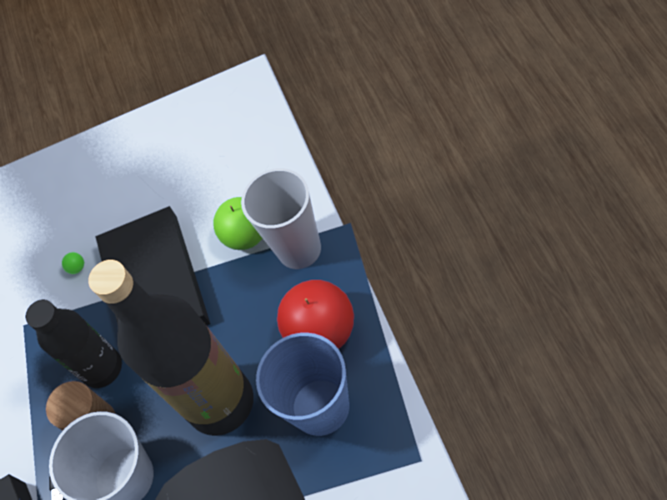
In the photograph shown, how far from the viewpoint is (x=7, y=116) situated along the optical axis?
7.513 feet

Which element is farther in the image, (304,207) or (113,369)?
(113,369)

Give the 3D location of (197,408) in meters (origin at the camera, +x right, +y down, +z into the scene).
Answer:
(-0.131, 0.153, 0.901)

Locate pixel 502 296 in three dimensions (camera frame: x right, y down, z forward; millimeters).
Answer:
(329, 90, 1825)

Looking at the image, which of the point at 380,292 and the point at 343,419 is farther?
the point at 380,292

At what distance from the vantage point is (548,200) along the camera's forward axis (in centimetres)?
190.4

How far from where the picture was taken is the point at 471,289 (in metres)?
1.844

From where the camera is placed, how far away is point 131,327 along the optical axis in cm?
78.3

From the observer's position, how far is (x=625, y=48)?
2.041 meters

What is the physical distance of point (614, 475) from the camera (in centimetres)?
162.9

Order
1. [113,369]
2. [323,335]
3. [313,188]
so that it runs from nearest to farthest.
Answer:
[323,335] < [113,369] < [313,188]

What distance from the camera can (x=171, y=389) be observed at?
0.851 meters

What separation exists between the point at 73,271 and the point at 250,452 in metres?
0.637

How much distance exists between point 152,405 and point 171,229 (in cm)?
20.3

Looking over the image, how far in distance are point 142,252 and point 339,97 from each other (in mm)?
1137

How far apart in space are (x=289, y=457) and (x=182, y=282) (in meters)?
0.231

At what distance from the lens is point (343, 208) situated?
198.6 centimetres
